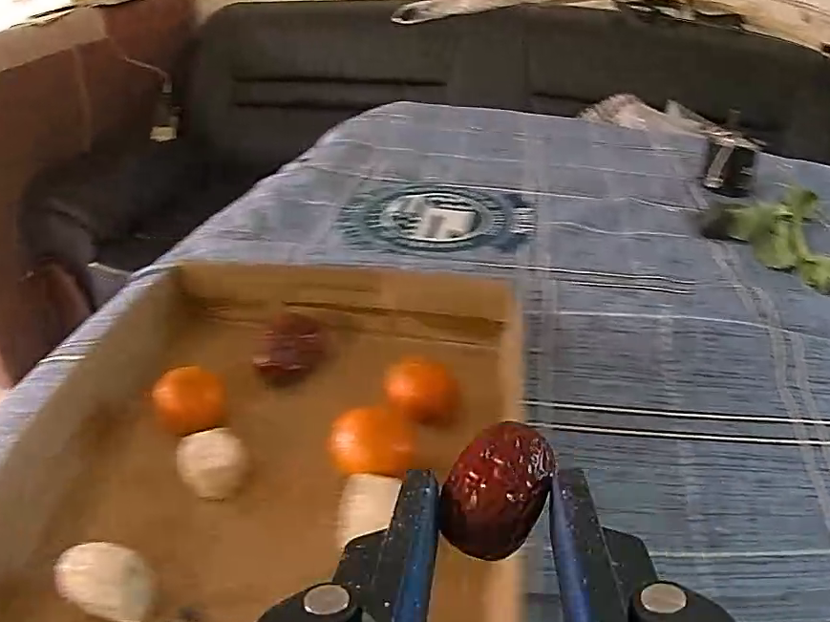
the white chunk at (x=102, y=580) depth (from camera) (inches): 6
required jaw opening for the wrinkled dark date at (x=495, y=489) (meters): 0.02
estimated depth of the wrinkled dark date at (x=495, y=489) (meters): 0.11
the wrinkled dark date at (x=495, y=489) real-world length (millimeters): 29
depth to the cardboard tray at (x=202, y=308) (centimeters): 32
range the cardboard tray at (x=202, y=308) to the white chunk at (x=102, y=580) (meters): 0.20
